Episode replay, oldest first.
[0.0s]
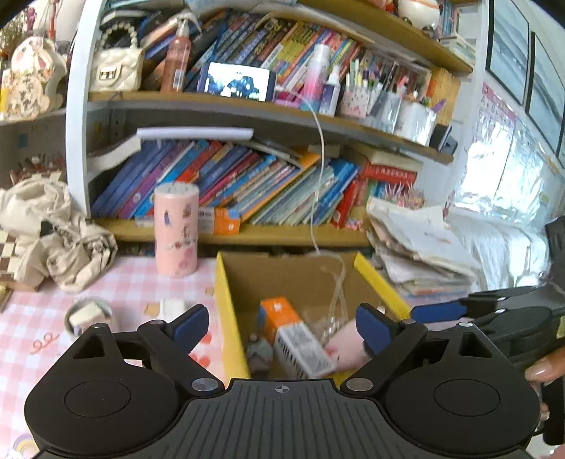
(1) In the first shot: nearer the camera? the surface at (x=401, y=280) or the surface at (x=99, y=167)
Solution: It looks like the surface at (x=99, y=167) is nearer.
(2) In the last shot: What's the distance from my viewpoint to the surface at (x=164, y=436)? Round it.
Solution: The surface at (x=164, y=436) sits about 4 cm away.
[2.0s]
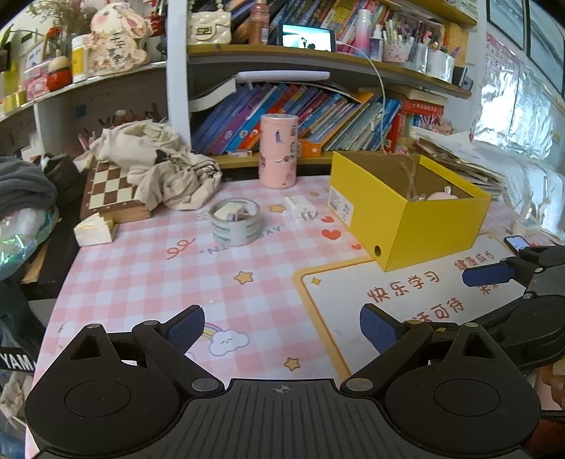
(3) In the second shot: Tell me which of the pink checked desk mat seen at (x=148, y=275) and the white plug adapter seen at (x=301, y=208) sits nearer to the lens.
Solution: The pink checked desk mat is nearer.
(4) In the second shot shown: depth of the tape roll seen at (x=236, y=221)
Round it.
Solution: 39 cm or so.
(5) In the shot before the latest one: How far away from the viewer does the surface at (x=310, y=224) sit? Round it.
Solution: I'd say 67 cm.
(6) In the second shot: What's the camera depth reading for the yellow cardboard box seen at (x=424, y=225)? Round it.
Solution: The yellow cardboard box seen at (x=424, y=225) sits about 35 cm away.
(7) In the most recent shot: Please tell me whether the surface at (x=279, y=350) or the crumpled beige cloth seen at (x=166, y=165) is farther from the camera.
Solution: The crumpled beige cloth seen at (x=166, y=165) is deeper.
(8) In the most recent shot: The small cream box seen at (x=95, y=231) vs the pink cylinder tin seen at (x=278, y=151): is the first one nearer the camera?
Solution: Yep
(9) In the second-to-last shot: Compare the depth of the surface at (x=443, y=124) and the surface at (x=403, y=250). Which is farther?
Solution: The surface at (x=443, y=124) is deeper.
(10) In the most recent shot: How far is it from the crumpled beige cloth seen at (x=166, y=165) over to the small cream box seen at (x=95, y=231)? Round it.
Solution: Best guess: 19 cm.
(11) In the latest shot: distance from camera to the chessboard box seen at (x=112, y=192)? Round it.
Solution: Roughly 44 cm.
